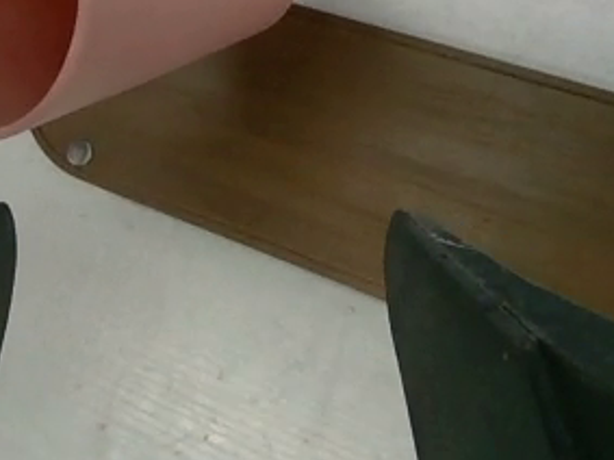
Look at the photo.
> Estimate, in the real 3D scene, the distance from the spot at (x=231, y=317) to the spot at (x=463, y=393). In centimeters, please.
About 27 centimeters.
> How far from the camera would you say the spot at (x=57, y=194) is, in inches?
About 16 inches.
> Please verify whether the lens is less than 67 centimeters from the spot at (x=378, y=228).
Yes.
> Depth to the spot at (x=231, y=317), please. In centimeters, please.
About 37 centimeters.
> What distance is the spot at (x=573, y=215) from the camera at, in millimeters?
About 320 millimeters.
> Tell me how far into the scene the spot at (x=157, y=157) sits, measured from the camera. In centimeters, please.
About 36 centimeters.
